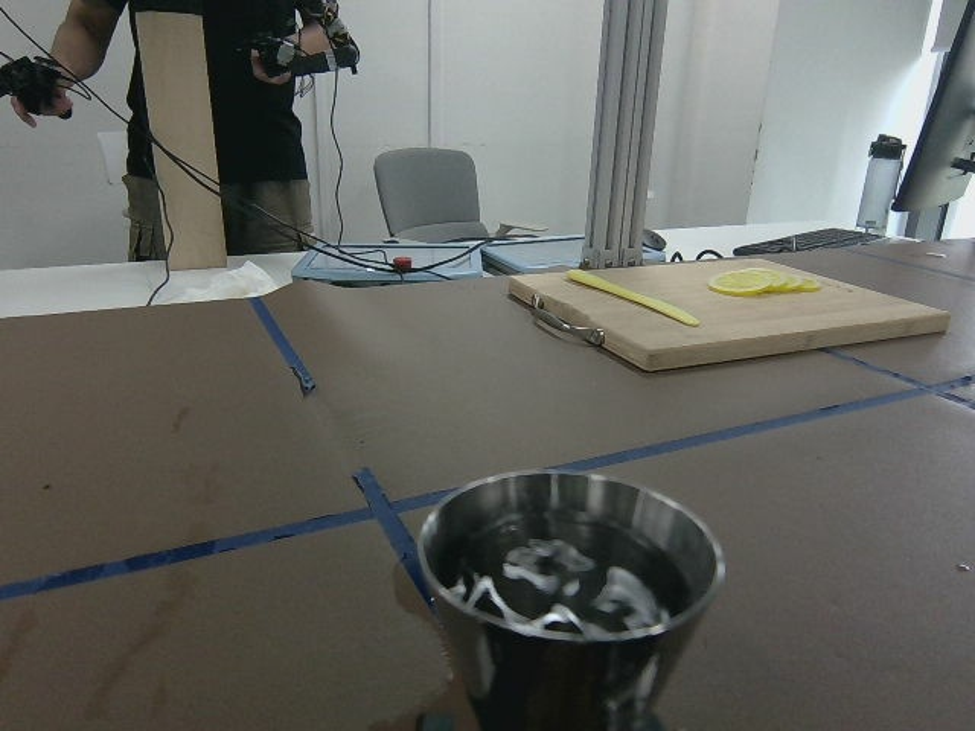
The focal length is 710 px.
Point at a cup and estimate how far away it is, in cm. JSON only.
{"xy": [594, 638], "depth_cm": 18.2}
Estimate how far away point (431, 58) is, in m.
2.55
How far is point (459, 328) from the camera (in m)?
0.60
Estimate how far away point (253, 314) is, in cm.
62.7
